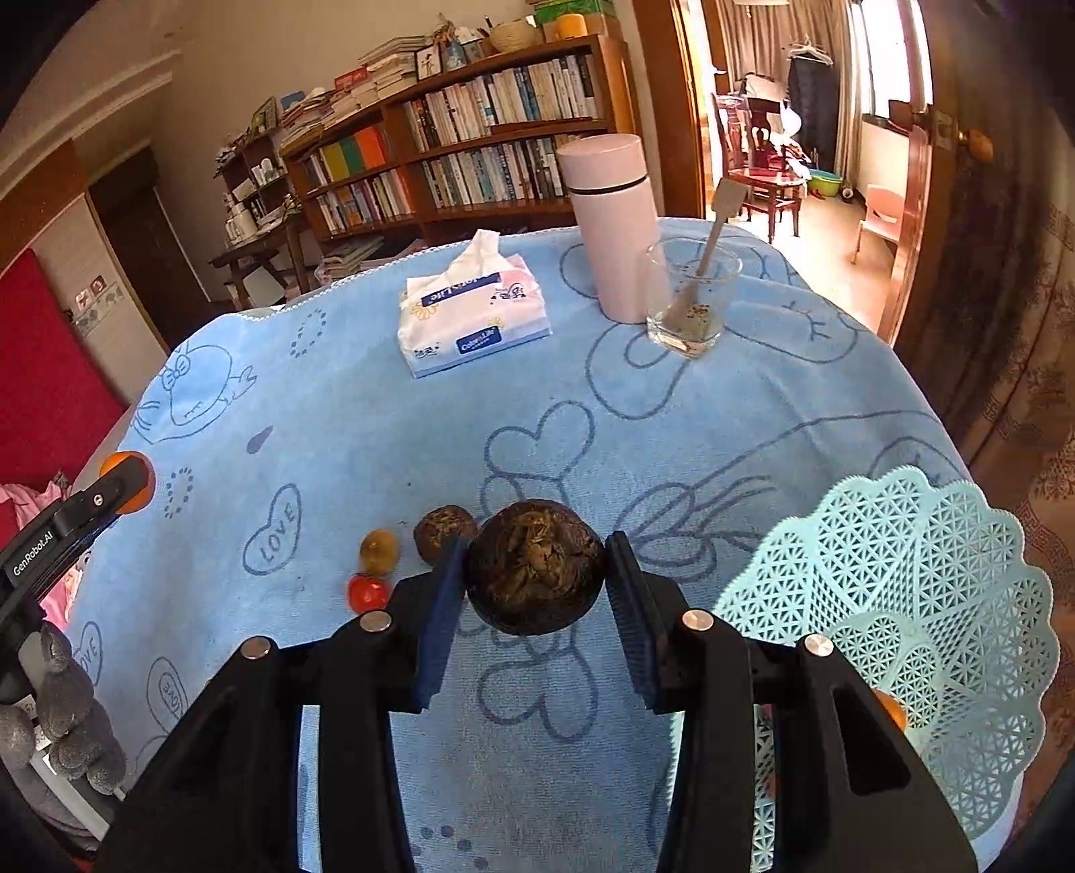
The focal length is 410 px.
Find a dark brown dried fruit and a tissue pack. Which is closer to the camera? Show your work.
Dark brown dried fruit: pixel (536, 568), depth ~ 10.6 cm
Tissue pack: pixel (471, 316), depth ~ 32.6 cm
Comparison: 10.6 < 32.6
Answer: dark brown dried fruit
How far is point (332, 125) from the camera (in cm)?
116.3
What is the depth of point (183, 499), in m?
0.315
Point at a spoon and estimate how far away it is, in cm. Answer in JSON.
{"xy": [711, 245], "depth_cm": 28.3}
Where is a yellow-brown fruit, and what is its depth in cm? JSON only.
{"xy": [380, 551], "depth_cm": 22.9}
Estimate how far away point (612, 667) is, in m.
0.178
